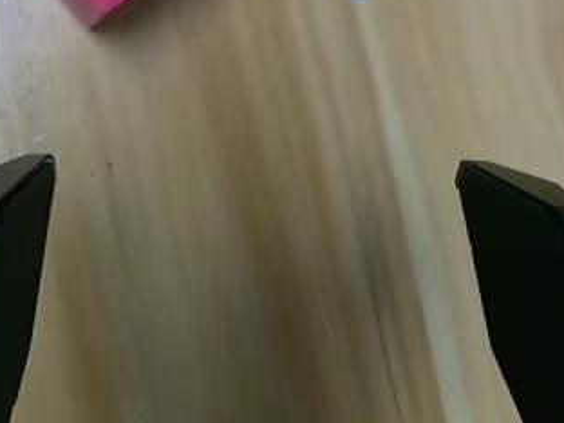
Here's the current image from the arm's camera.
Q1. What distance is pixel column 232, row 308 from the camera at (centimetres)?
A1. Around 21.0 cm.

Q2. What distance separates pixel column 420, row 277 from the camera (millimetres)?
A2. Somewhere near 230 mm.

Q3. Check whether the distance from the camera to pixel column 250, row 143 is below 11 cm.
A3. no

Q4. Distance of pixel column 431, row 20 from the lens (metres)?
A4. Approximately 0.221 m.

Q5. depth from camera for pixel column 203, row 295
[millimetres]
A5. Depth: 206 mm.

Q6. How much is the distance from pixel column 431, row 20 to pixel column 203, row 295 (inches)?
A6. Straight line: 4.3 in.

